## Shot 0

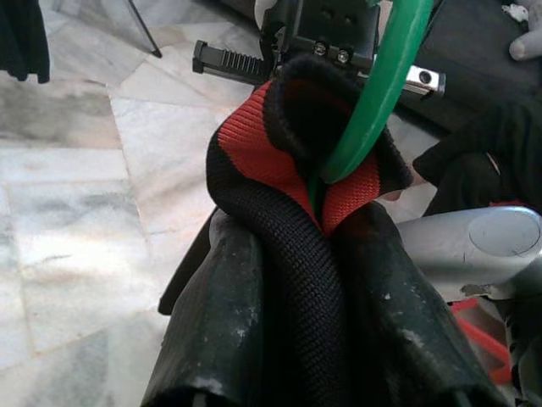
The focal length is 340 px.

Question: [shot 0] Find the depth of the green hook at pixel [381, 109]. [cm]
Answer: 6.3 cm.

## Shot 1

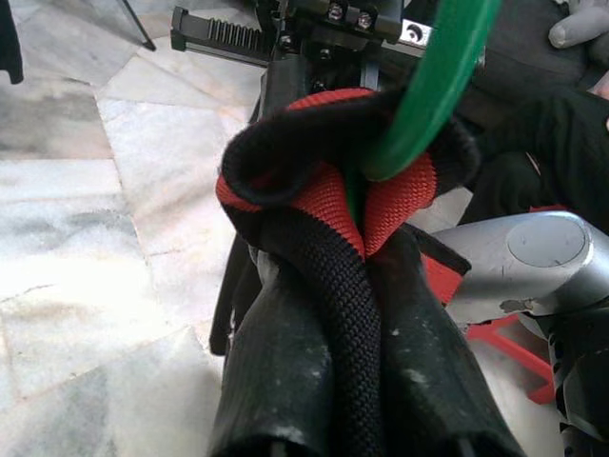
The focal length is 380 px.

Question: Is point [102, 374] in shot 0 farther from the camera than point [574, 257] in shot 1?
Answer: Yes.

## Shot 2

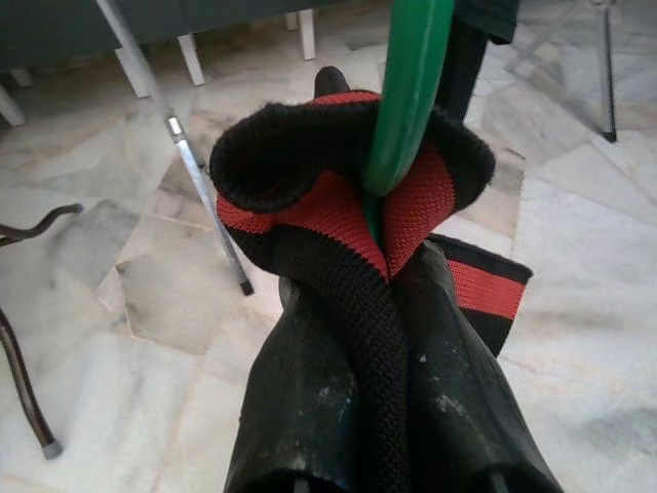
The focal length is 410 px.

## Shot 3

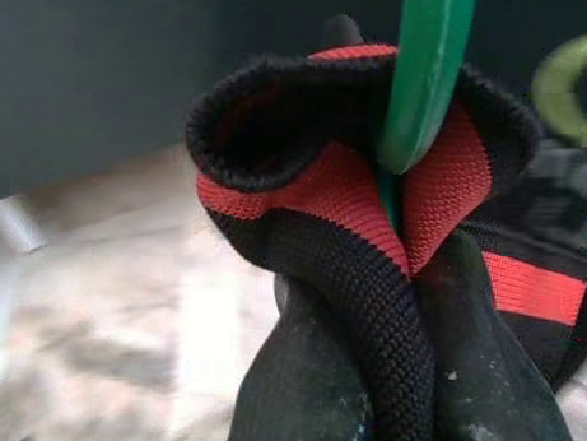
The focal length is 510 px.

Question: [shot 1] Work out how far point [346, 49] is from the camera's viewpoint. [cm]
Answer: 13.4 cm.

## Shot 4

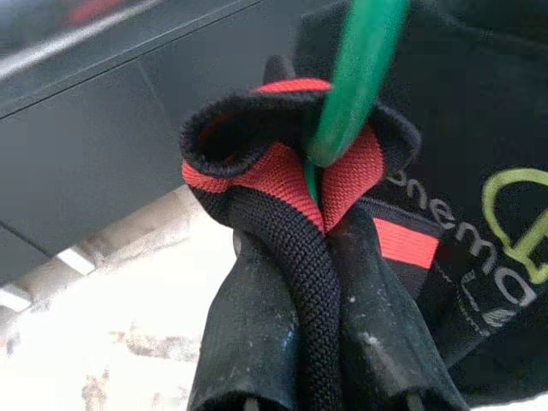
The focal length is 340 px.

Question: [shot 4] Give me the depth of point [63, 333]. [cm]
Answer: 89.0 cm.

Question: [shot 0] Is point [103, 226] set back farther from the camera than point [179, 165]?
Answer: No.

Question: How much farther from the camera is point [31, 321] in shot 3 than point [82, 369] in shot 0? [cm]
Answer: 25.6 cm.

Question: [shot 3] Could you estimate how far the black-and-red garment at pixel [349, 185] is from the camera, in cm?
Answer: 6.8 cm.

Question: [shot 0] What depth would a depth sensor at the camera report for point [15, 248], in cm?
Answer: 78.4 cm.

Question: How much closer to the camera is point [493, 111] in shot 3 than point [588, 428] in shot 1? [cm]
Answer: 16.8 cm.

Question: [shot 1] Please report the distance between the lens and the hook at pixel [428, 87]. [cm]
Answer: 6.4 cm.

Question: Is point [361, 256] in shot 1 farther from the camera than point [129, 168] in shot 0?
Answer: No.

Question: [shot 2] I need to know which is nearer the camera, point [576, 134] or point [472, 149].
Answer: Point [472, 149].

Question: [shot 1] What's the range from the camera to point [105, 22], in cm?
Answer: 125.5 cm.

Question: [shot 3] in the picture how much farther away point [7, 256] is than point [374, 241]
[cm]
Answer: 100.9 cm.

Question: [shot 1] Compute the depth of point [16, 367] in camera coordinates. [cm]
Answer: 69.6 cm.

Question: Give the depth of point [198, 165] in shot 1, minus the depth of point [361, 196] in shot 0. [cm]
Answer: 99.0 cm.

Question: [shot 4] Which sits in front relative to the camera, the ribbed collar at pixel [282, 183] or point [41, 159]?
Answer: The ribbed collar at pixel [282, 183].

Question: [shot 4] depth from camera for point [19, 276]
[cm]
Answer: 73.2 cm.

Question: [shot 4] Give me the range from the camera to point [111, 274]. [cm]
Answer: 97.1 cm.

